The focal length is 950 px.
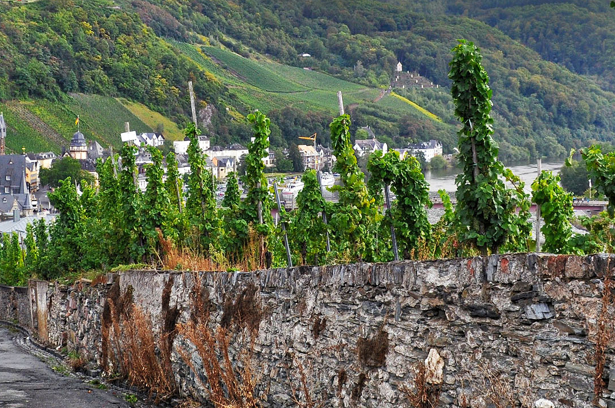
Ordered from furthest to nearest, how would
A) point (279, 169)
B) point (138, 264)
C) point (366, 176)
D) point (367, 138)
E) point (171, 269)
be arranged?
point (279, 169) → point (367, 138) → point (138, 264) → point (366, 176) → point (171, 269)

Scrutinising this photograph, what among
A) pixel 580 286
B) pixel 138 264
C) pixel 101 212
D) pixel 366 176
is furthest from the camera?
pixel 101 212

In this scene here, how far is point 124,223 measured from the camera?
2528cm

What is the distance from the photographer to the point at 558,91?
64.1m

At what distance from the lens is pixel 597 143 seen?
32.0 ft

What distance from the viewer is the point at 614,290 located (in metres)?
6.15

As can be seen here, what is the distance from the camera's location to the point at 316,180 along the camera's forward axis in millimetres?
18708

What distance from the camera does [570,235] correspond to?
12.9 meters

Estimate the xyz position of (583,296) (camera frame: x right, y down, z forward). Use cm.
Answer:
(181, 60, 640)

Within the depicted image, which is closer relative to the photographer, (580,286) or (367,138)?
(580,286)

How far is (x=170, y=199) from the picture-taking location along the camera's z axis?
24.7 metres

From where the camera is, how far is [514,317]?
7027mm

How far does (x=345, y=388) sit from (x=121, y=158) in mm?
19781

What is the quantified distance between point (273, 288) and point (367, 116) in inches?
2558

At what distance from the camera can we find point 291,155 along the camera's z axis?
7259 centimetres

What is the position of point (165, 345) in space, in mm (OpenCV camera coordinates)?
(-2181, 2152, 14480)

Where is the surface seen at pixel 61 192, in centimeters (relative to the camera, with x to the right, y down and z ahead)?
(-979, -46, 3723)

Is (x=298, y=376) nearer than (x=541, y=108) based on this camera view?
Yes

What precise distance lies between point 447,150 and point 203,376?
2226cm

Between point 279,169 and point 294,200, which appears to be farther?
point 279,169

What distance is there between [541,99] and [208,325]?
175 ft

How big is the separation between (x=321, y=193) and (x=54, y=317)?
33.4 ft

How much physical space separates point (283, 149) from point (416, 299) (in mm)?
69881
